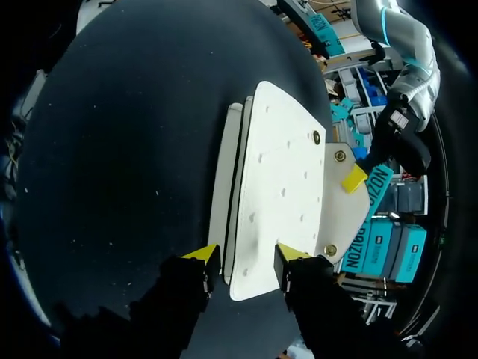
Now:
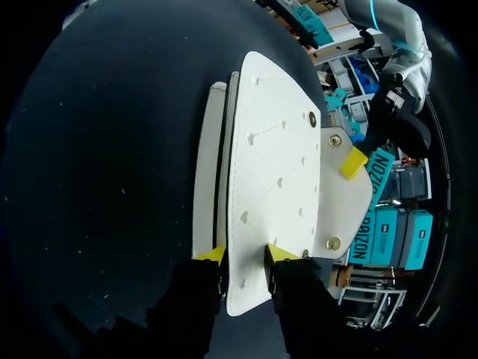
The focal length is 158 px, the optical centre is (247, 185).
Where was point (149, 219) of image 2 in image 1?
[177, 217]
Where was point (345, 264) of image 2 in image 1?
[337, 271]
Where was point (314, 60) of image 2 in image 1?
[323, 68]
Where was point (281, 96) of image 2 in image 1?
[294, 123]
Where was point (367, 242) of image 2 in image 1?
[360, 252]
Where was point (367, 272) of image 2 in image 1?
[359, 282]
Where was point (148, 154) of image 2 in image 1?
[179, 163]
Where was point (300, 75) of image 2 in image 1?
[310, 89]
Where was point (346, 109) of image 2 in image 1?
[352, 120]
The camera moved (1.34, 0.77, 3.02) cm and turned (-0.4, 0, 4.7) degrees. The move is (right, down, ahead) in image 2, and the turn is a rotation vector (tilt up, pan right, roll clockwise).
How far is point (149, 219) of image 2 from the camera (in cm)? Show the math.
Same point in image 1: (177, 217)
Lens distortion: too large to triangulate
Depth ≈ 10.2 cm
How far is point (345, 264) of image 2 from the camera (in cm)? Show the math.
Same point in image 1: (337, 271)
Lens distortion: too large to triangulate
Depth ≈ 76.8 cm
